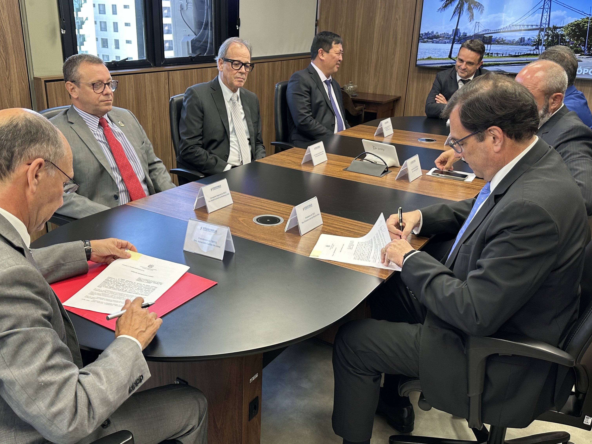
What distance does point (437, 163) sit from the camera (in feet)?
9.31

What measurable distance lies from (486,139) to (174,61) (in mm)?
3670

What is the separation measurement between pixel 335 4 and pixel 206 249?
17.8 ft

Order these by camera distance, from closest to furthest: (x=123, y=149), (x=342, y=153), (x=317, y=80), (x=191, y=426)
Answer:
1. (x=191, y=426)
2. (x=123, y=149)
3. (x=342, y=153)
4. (x=317, y=80)

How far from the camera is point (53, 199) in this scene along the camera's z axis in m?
1.15

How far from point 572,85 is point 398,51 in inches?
121

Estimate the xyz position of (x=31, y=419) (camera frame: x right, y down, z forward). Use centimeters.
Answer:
(-49, 37, 95)

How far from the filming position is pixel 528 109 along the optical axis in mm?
1486

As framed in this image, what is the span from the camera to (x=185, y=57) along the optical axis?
4.74m

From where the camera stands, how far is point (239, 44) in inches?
128

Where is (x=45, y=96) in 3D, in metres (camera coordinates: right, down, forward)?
(-1.72, -0.86, 3.49)

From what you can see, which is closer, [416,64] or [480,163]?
[480,163]

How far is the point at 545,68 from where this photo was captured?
2.51 m

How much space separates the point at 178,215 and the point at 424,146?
200 cm

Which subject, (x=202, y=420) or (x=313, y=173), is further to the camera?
(x=313, y=173)

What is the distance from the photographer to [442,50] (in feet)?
19.0

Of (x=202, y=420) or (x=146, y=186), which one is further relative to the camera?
(x=146, y=186)

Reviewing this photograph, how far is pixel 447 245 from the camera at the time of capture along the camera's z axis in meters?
2.28

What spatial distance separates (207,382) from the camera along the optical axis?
1.56 m

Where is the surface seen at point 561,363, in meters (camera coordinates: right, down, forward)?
(0.69, 0.37, 1.37)

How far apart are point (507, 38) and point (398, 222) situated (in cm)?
434

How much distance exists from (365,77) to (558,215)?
5.30 meters

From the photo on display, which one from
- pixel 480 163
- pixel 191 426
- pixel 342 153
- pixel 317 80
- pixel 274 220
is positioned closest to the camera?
pixel 191 426
